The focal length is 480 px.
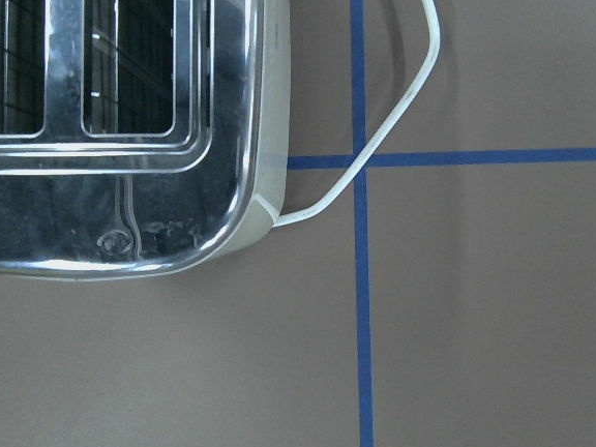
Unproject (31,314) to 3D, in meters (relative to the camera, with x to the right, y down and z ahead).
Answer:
(-0.213, 0.072, 0.387)

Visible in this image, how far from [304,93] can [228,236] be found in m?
0.209

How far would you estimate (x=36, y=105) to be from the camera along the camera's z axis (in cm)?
25.1

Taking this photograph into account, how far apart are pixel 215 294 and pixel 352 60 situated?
211 mm

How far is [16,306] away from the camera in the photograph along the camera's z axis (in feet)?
1.273

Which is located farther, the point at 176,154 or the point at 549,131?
the point at 549,131

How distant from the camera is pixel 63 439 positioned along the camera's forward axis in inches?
15.22

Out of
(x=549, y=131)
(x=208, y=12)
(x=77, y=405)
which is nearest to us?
(x=208, y=12)

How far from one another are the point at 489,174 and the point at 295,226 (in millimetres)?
154

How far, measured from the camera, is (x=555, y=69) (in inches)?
14.16

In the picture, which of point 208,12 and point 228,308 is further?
point 228,308

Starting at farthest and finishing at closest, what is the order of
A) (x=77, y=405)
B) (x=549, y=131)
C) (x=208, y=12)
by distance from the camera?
(x=77, y=405) → (x=549, y=131) → (x=208, y=12)

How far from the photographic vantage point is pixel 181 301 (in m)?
0.380

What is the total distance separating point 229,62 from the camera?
19.0 centimetres

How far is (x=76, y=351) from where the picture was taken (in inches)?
15.18

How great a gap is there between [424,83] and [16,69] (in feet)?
0.890

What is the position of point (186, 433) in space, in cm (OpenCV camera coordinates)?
(-8.7, 16.5, 38.1)

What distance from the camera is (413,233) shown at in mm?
368

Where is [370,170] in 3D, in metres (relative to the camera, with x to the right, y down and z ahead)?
(0.056, -0.041, 0.369)

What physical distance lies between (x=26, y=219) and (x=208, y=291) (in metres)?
0.197

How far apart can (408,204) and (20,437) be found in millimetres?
361

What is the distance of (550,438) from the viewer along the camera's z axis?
36.3 centimetres

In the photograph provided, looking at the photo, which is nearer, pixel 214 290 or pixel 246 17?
pixel 246 17
